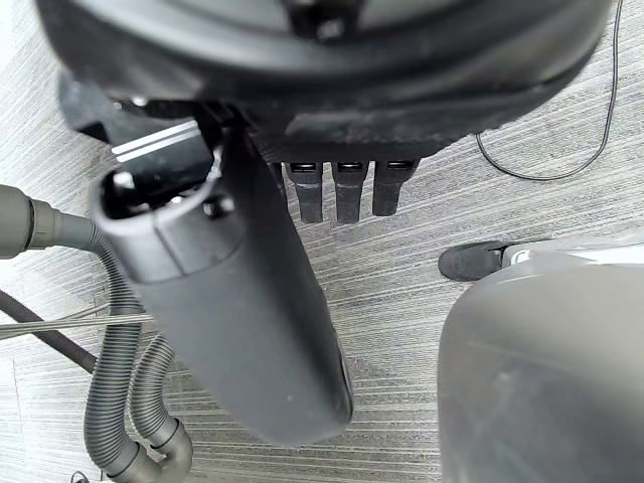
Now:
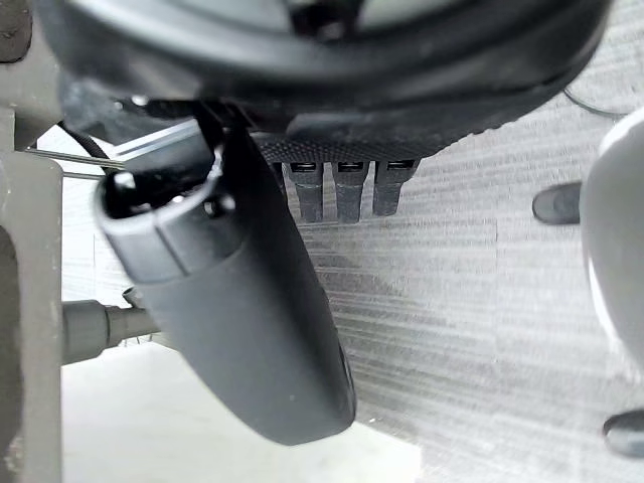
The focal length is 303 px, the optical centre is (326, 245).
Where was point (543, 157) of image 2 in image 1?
[490, 221]
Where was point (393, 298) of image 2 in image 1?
[381, 380]
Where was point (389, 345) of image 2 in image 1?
[388, 434]
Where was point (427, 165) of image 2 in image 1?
[383, 239]
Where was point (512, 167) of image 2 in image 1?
[464, 233]
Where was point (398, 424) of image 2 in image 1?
out of view
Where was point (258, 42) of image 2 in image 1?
on the gripper
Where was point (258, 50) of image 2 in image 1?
on the gripper
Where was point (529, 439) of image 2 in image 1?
out of view
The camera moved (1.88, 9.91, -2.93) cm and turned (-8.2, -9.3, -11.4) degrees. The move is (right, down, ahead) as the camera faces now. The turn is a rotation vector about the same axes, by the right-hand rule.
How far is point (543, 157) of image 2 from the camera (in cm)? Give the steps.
Match in image 1: (490, 221)
Lens distortion: small
Without the rotation = (490, 221) rotated by (8.2, 9.3, 11.4) degrees = (570, 214)
Shift in y = 214 - 157 = 57 px
Pixels from centre = 214 - 245 = -31 px
Depth = (focal length × move down - pixels from centre × move ahead) / shift = (303 × 9.91 - (-31) × (-2.93)) / 57 = (3002.73 - 90.83) / 57 = 2911.9 / 57 = 51.1 cm
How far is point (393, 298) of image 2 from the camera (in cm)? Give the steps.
Match in image 1: (381, 380)
Lens distortion: small
Without the rotation = (381, 380) rotated by (8.2, 9.3, 11.4) degrees = (405, 347)
Shift in y = 347 - 298 = 49 px
Pixels from centre = 347 - 245 = 102 px
Depth = (focal length × move down - pixels from centre × move ahead) / shift = (303 × 9.91 - 102 × (-2.93)) / 49 = (3002.73 - (-298.86)) / 49 = 3301.59 / 49 = 67.4 cm
